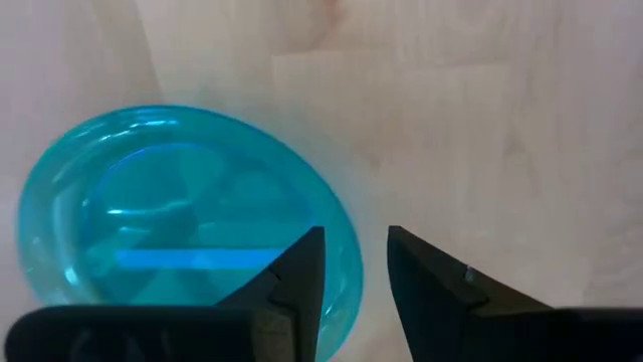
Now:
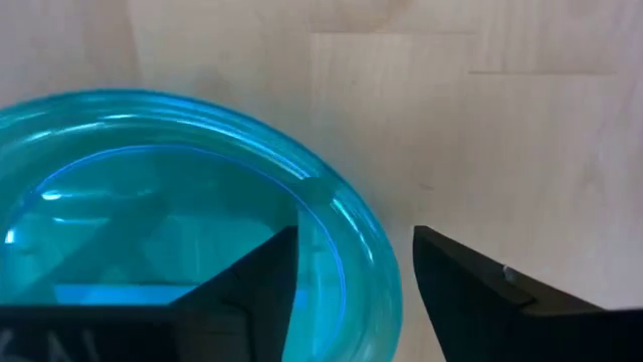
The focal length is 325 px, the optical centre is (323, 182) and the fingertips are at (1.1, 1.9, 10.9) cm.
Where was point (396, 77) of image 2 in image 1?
[337, 82]
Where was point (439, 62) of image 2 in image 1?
[367, 67]
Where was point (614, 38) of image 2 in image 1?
[504, 34]
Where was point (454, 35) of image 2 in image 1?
[375, 46]
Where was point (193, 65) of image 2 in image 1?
[195, 81]
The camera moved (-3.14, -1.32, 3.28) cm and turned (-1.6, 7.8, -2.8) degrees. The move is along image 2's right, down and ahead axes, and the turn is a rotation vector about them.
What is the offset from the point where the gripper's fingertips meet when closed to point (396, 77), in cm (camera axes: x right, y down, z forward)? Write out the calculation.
In image 1: (337, 82)
Lens distortion: small
Corrected for the turn = (337, 82) rotated by (1.6, -7.8, 2.8) degrees = (298, 71)
Shift in x = 298 - 396 = -98 px
Pixels from centre = 298 - 323 = -25 px
Depth = (focal length * move right - pixels from centre * move ahead) / shift = (325 * (-3.14) - (-25) * 3.28) / (-98) = (-1020.5 - (-82)) / (-98) = -938.5 / (-98) = 9.6 cm
Right of the camera = (x - centre x) * depth / focal length = (396 - 323) * 9.6 / 325 = 2.2 cm
Down from the camera = (y - centre y) * depth / focal length = (77 - 182) * 9.6 / 325 = -3.1 cm
From the fingertips = (right, down, depth) - fingertips = (2.2, -3.1, 9.6) - (1.1, 1.9, 10.9) = (1.1, -5.0, -1.3) cm
If I closed now, would that point be between the fingertips? no
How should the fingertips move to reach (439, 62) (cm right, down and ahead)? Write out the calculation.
In image 1: (367, 67)
Lens distortion: small
Corrected for the turn = (367, 67) rotated by (1.6, -7.8, 2.8) degrees = (328, 59)
Shift in x = 328 - 439 = -111 px
Pixels from centre = 328 - 323 = 5 px
Depth = (focal length * move right - pixels from centre * move ahead) / shift = (325 * (-3.14) - 5 * 3.28) / (-111) = (-1020.5 - 16.4) / (-111) = -1036.9 / (-111) = 9.3 cm
Right of the camera = (x - centre x) * depth / focal length = (439 - 323) * 9.3 / 325 = 3.3 cm
Down from the camera = (y - centre y) * depth / focal length = (62 - 182) * 9.3 / 325 = -3.4 cm
From the fingertips = (right, down, depth) - fingertips = (3.3, -3.4, 9.3) - (1.1, 1.9, 10.9) = (2.2, -5.3, -1.6) cm
If I closed now, would that point be between the fingertips? no
